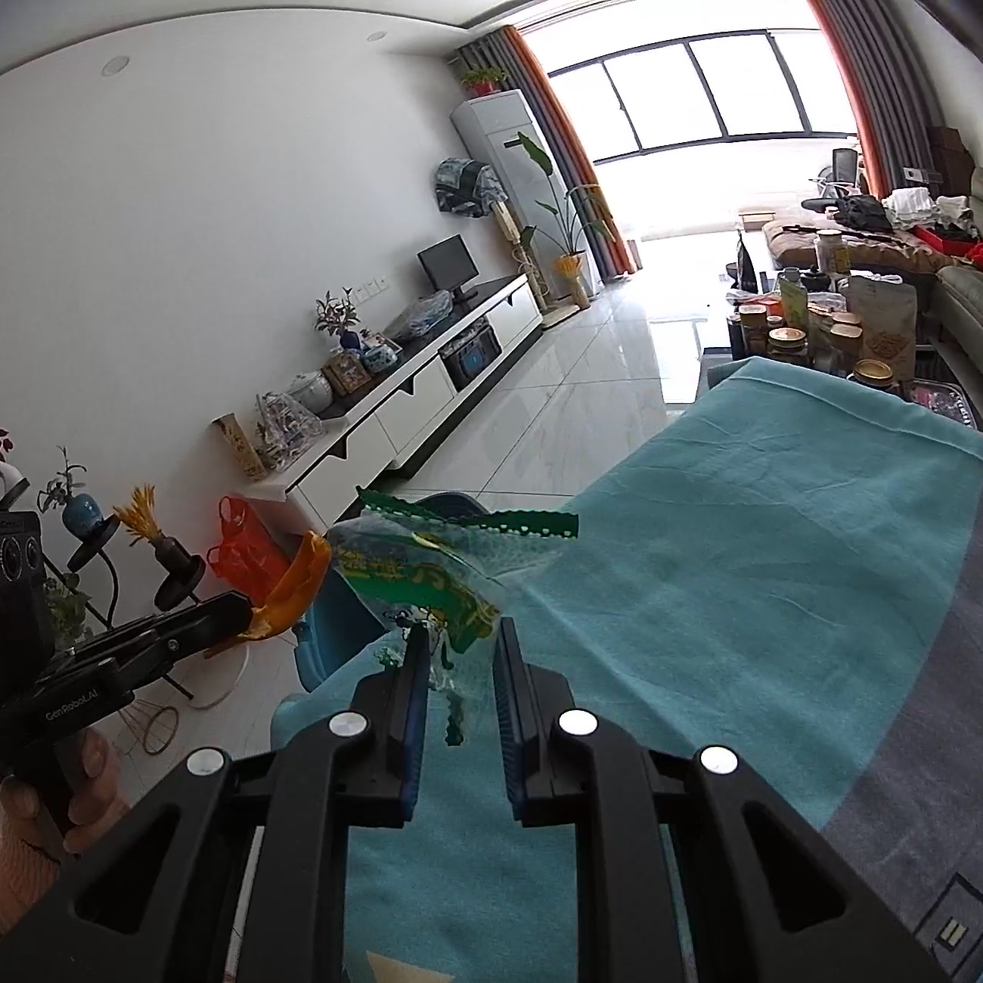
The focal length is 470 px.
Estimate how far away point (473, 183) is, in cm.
239.6
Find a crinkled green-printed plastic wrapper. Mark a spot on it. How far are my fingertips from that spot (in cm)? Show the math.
Where the fingertips would meet: at (461, 651), depth ≈ 12.9 cm
Crinkled green-printed plastic wrapper: at (422, 565), depth ≈ 11.6 cm
Ahead = object depth − fingertip depth = 11.6 − 12.9 = -1.3 cm
Right of the fingertips ≈ -1.0 cm
Down from the fingertips ≈ -2.6 cm
Straight-line distance = √(ahead² + right² + down²) = √((-1.3)² + (-1.0)² + (-2.6)²) = 3.1 cm
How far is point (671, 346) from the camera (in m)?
2.01
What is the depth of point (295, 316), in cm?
183.8
